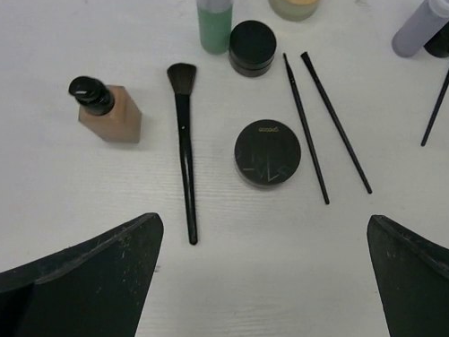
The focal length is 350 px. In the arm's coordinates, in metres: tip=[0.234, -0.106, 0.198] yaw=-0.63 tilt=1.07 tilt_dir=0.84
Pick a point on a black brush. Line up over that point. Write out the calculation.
Black brush: at (180, 73)
Spot straight below the gripper: (236, 233)
Offset right in the image: about -0.058 m
Offset up in the image: about 0.149 m
Image right, in the arm's axes = (cos(yaw), sin(yaw)) = (cos(-0.63), sin(-0.63)) = (0.808, -0.589)
Image up, in the arm's axes = (-sin(yaw), cos(yaw)) = (0.589, 0.808)
Move = offset right * image right + offset up * image up = -0.058 * (0.808, -0.589) + 0.149 * (0.589, 0.808) = (0.041, 0.155) m
New position = tip + move = (0.234, -0.106) + (0.041, 0.155) = (0.275, 0.049) m
Distance to move = sqrt(0.041^2 + 0.155^2) = 0.160 m
Lined up before moving (within 0.02 m)? 0.160 >= 0.02, so no
